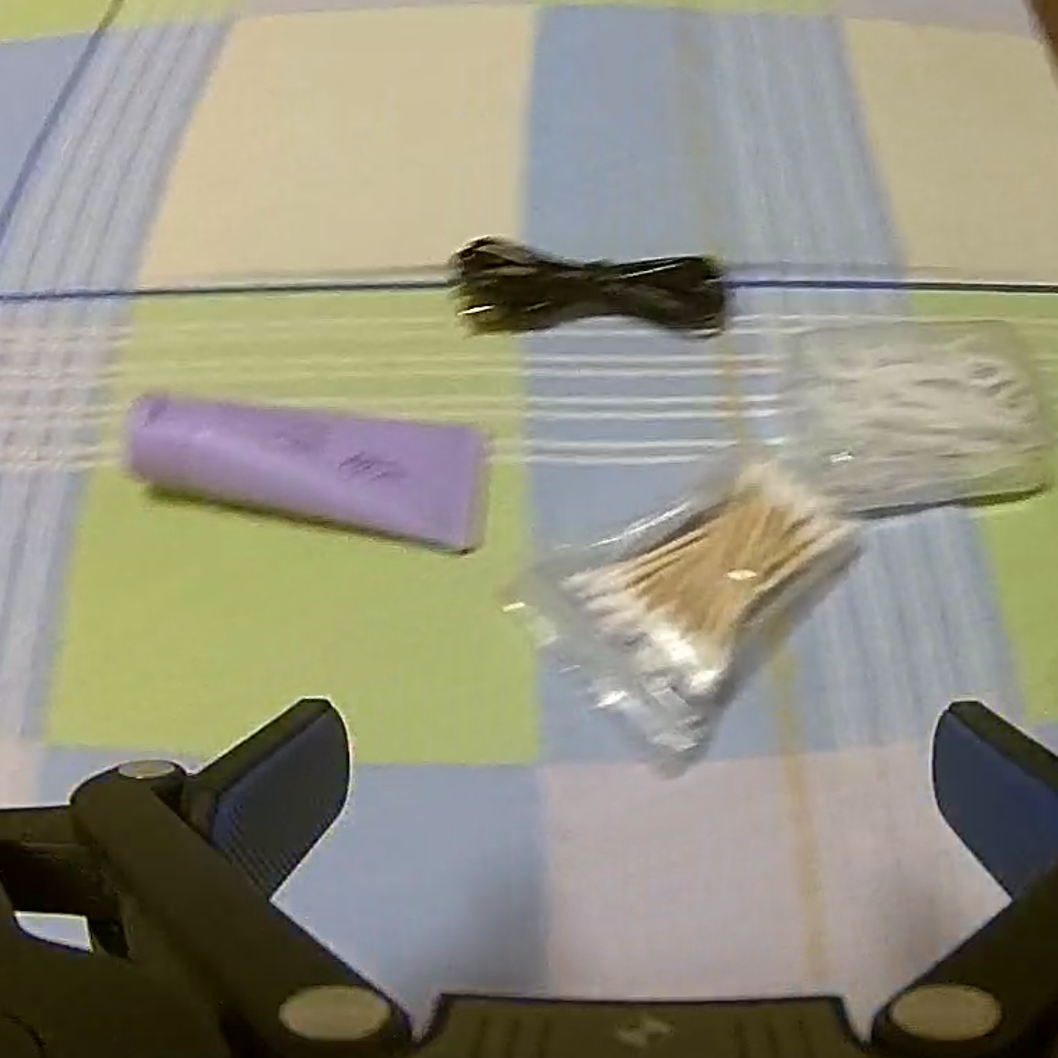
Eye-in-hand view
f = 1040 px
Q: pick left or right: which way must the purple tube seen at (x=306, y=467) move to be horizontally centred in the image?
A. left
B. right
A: B.
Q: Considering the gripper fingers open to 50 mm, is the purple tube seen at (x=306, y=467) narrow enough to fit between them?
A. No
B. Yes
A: B.
